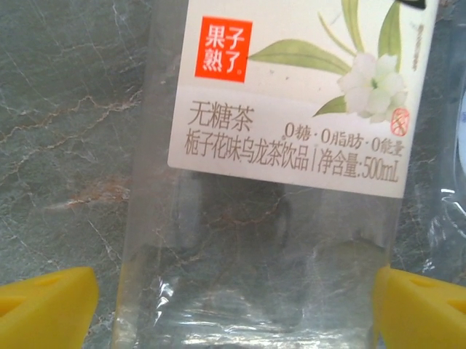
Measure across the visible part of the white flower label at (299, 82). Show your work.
Real size ≈ 5.5 cm
Endpoints: (181, 67), (420, 99)
Size in the image = √((420 - 181)² + (99 - 67)²) = 241 px
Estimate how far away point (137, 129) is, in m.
0.11
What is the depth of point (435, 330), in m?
0.07
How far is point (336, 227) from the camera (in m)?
0.12
